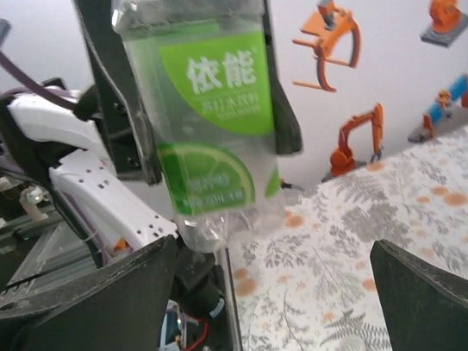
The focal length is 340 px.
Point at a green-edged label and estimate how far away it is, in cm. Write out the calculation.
Position in the image: (219, 74)
Edges: (210, 40), (224, 128)
Size in pixels = √((224 - 210)² + (128 - 40)²) = 89 px
True size ≈ 3.2 cm
Depth = focal length × true size / size in pixels = 340 × 3.2 / 89 = 12.2 cm
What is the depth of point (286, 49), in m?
0.703
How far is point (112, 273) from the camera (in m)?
0.100
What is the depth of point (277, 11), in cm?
66.6
